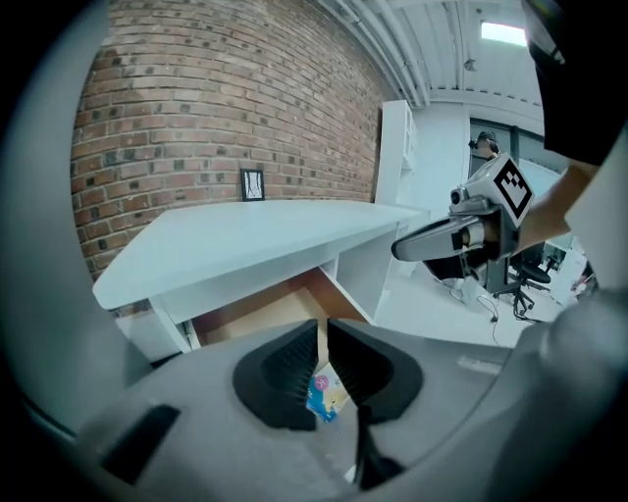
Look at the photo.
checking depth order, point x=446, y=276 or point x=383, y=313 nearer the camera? point x=446, y=276
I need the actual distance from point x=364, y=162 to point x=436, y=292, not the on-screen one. 1.580 m
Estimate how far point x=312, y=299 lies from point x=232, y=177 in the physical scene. 0.614 m
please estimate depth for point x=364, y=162 1.332 m
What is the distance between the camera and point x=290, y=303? 0.369 m
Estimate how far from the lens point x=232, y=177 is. 0.570 m
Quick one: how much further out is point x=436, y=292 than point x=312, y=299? 0.923 m
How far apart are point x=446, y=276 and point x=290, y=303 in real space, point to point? 0.342 m
